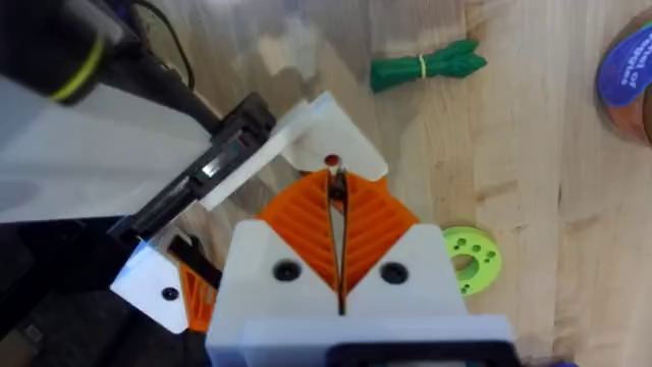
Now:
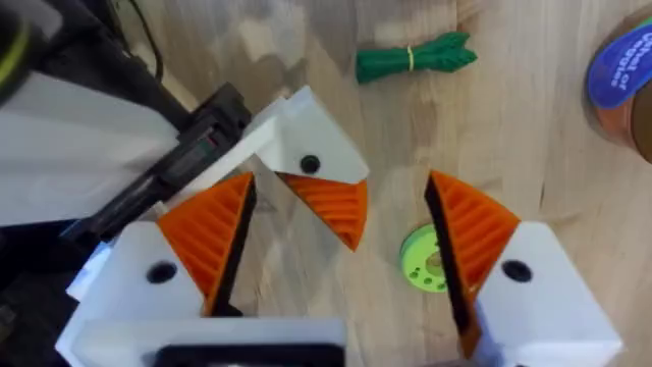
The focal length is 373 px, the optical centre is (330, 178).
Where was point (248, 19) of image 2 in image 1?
[265, 37]
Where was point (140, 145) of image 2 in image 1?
[180, 143]
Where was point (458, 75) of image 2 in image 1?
[470, 80]
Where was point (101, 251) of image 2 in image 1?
[141, 248]
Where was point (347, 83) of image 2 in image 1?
[363, 91]
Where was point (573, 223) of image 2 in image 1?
[592, 224]
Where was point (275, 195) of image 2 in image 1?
hidden
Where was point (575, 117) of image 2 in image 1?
[588, 117]
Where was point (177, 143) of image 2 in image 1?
[210, 145]
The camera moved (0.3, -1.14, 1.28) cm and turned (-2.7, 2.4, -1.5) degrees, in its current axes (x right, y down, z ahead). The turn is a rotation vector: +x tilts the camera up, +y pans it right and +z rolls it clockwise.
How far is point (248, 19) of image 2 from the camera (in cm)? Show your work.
Same point in image 1: (265, 37)
Lens distortion: small
Corrected for the turn = (265, 37) rotated by (2.7, -2.4, 1.5) degrees = (251, 13)
Parallax in y = 13 - 19 = -6 px, too small to triangulate
Depth by eye ≈ 31.5 cm
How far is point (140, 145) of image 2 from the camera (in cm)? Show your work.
Same point in image 1: (180, 143)
Lens distortion: small
Corrected for the turn = (180, 143) rotated by (2.7, -2.4, 1.5) degrees = (162, 120)
Parallax in y = 120 - 145 = -25 px
Pixels from centre = 120 - 178 = -58 px
Depth = (focal length · move down - pixels from centre · move ahead) / parallax = (373 · (-1.14) - (-58) · 1.28) / (-25) = (-425.22 - (-74.24)) / (-25) = -350.98 / (-25) = 14.0 cm
